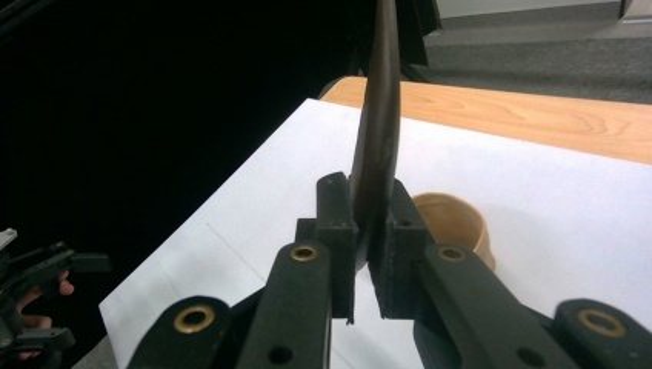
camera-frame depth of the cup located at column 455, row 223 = 29.5 cm.
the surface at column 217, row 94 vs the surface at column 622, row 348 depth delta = 113.0 cm.
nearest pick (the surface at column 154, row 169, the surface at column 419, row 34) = The surface at column 154, row 169.
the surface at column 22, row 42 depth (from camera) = 81.9 cm.
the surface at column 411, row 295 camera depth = 7.8 cm.
